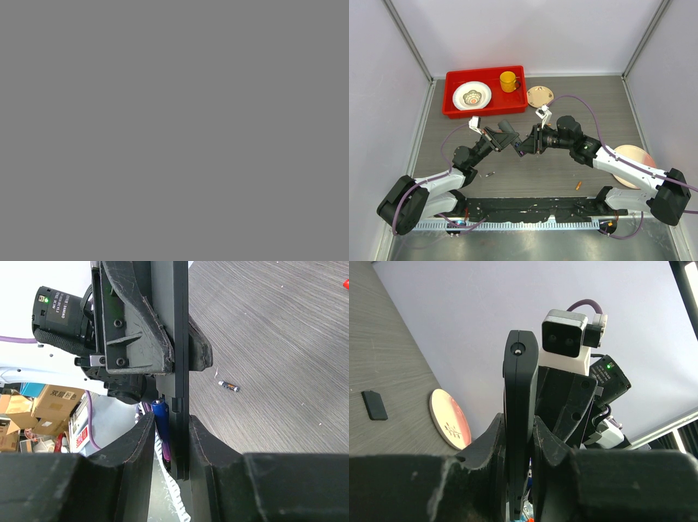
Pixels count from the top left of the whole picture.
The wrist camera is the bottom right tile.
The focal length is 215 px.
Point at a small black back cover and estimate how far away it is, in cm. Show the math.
Location: (374, 405)
Edge pixels: (369, 390), (379, 420)
Apparent span = √((379 - 369)² + (420 - 390)²) = 32 px
Physical span ≈ 6.0 cm
Distance = focal length · physical span / apparent span = 215 · 6.0 / 32 = 40.3 cm
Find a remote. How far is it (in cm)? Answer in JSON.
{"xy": [520, 386], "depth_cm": 8.6}
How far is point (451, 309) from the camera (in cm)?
73.7
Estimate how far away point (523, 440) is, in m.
0.104
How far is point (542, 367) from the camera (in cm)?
22.2
